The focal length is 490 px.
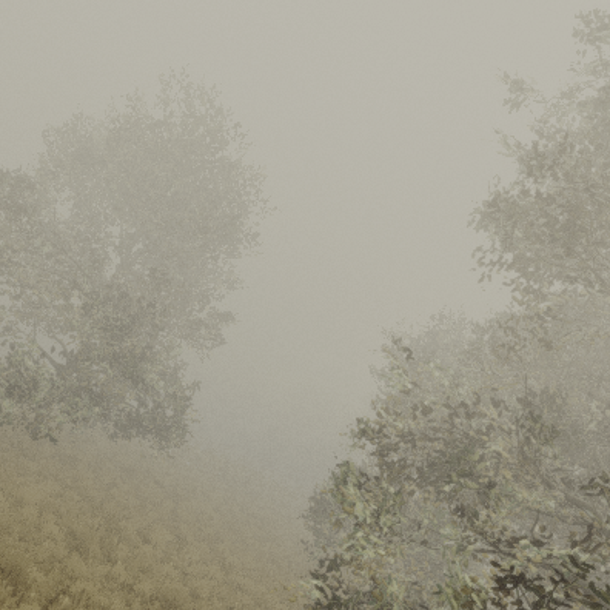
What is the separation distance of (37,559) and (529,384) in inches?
572

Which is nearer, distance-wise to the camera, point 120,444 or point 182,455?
point 120,444

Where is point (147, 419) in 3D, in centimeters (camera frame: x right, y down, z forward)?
(-723, 520, 2130)

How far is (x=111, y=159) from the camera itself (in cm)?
2149

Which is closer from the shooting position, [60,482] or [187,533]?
[60,482]

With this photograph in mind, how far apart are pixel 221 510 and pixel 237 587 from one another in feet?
31.3

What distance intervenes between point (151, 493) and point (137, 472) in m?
2.83

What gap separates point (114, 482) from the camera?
18671mm

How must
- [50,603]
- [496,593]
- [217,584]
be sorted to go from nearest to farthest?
[496,593] < [50,603] < [217,584]

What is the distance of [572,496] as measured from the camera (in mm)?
9934

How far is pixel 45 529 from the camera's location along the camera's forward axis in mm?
11279

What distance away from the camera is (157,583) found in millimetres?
11155

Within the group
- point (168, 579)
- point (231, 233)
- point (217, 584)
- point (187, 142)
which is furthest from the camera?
point (231, 233)

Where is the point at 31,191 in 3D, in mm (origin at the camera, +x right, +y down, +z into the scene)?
(-10868, -4460, 18297)

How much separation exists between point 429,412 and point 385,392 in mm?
12490

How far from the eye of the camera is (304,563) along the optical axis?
2227 cm

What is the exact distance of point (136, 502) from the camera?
17919mm

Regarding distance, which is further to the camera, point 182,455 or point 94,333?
point 182,455

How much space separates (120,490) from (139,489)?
2023 millimetres

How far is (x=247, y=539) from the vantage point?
2042 cm

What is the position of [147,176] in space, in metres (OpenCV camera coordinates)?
(-6.53, -5.20, 19.50)

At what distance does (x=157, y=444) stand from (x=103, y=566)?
10.6m

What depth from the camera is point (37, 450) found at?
1738cm
